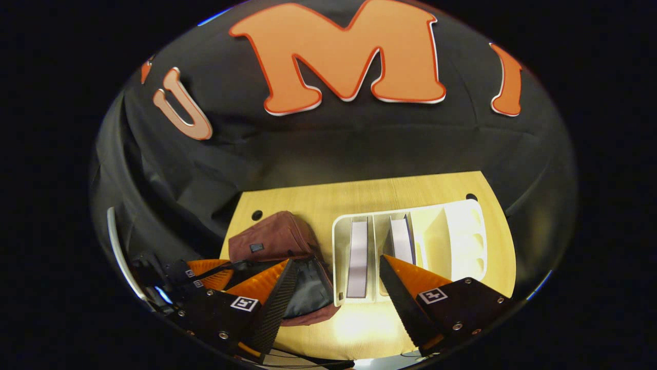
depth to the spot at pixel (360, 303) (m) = 0.345
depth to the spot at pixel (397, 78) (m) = 0.217
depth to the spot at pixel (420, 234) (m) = 0.424
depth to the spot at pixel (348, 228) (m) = 0.387
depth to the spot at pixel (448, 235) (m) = 0.279
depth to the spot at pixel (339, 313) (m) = 0.332
